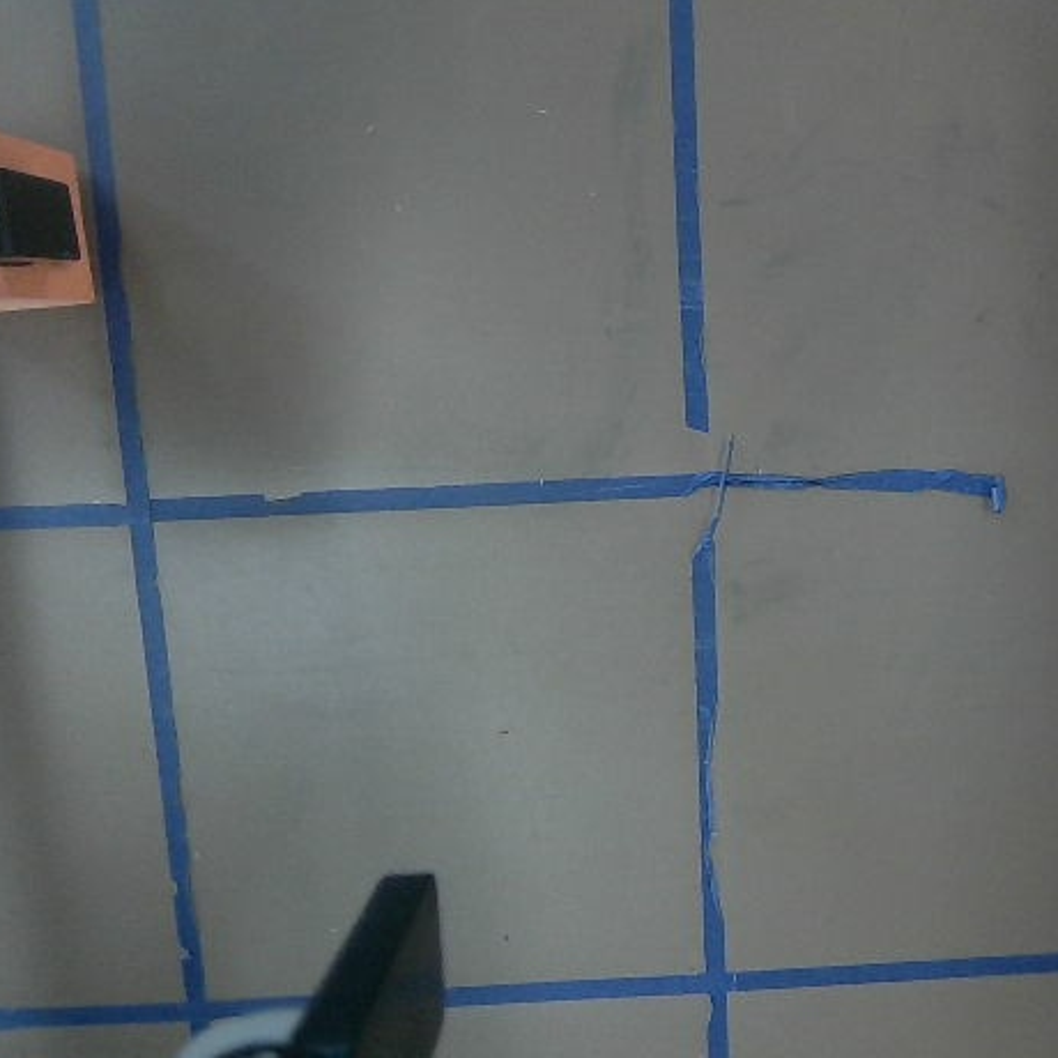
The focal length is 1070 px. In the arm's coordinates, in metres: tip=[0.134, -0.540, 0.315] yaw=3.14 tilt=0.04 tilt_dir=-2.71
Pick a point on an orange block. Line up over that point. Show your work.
Orange block: at (47, 281)
Spot straight below the gripper: (684, 577)
Offset right in the picture: about -0.239 m
Offset up in the picture: about 0.128 m
Picture right, in the arm's axes = (cos(yaw), sin(yaw)) = (cos(3.14), sin(3.14)) = (-1.000, 0.002)
Picture up, in the arm's axes = (-sin(yaw), cos(yaw)) = (-0.002, -1.000)
Move = offset right * picture right + offset up * picture up = -0.239 * (-1.000, 0.002) + 0.128 * (-0.002, -1.000) = (0.239, -0.128) m
Target = tip + move = (0.134, -0.540) + (0.239, -0.128) = (0.373, -0.668) m
Length of the move = sqrt(0.239^2 + (-0.128)^2) = 0.271 m
Lined up already (within 0.02 m)? 0.271 >= 0.02, so no
